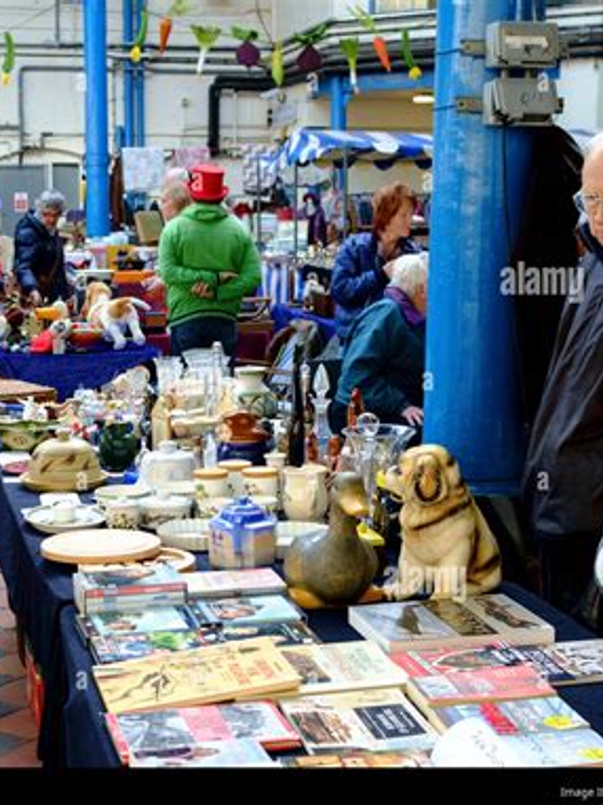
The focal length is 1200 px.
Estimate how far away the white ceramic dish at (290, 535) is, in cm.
267.6
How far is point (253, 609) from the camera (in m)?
2.207
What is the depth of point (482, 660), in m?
1.956
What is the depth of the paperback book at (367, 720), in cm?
173.2
